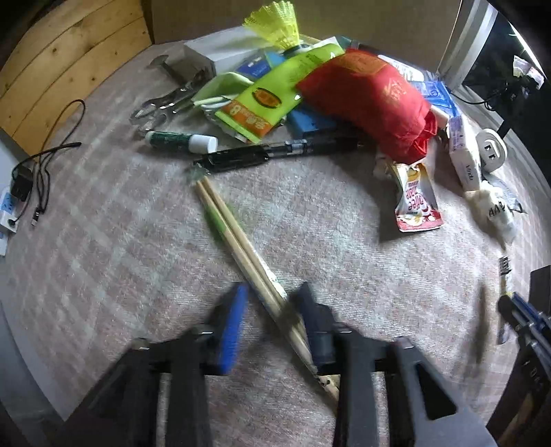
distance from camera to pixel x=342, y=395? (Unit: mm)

I'd say 47 millimetres.

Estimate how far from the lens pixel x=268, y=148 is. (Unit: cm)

It's about 16.2 centimetres away.

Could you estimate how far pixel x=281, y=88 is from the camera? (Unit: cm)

Pixel x=281, y=88 sits about 16.8 centimetres away.

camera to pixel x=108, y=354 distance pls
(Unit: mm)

Close to 112 millimetres.

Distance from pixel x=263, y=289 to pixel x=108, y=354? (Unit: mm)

Best guess: 144 millimetres.

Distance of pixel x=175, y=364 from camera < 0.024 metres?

no

